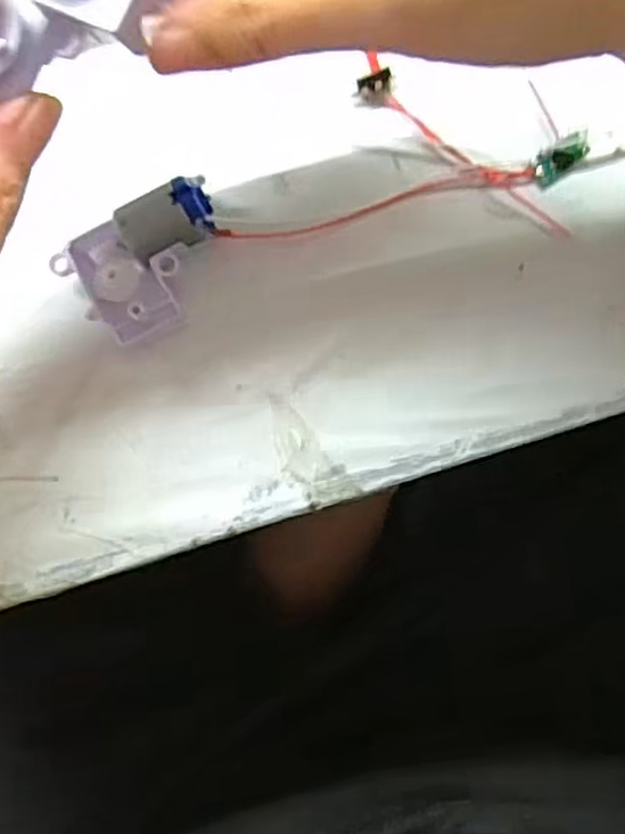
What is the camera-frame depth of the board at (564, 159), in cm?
24.2
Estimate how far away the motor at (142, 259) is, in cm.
23.3
